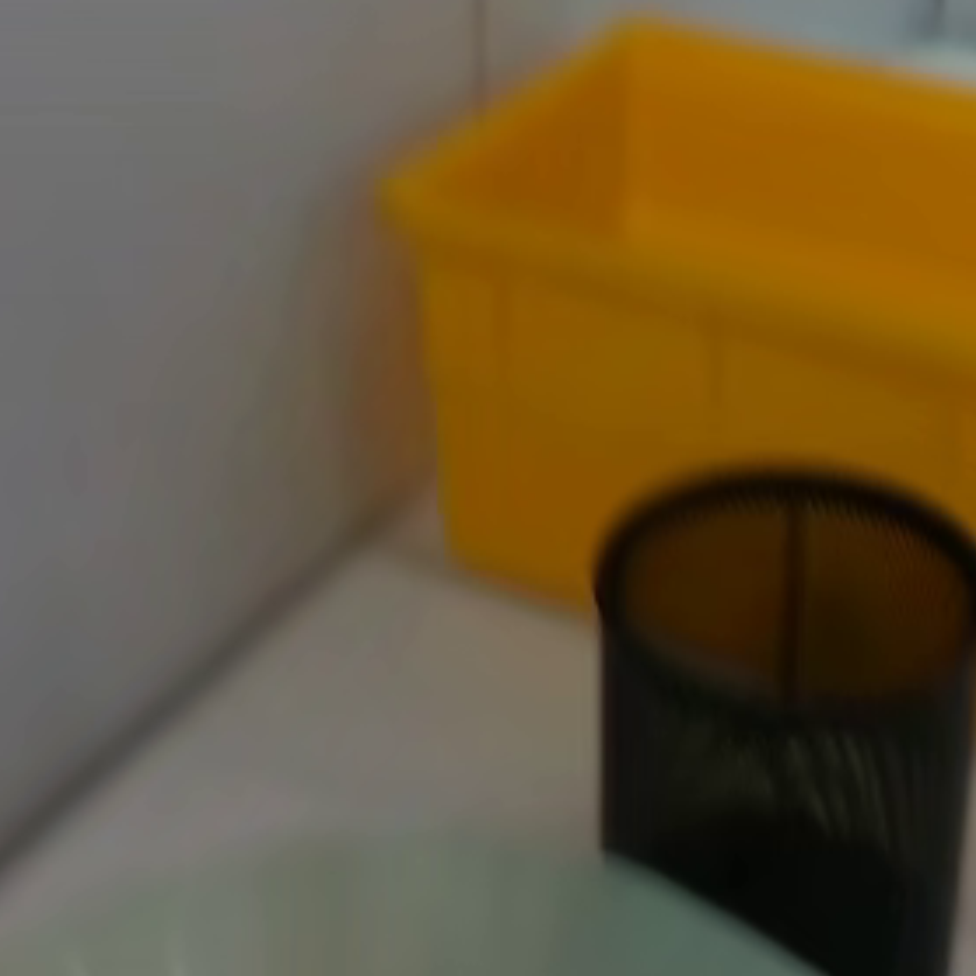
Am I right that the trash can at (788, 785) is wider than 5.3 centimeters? yes
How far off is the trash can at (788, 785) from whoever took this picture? 41.1 centimeters or so.
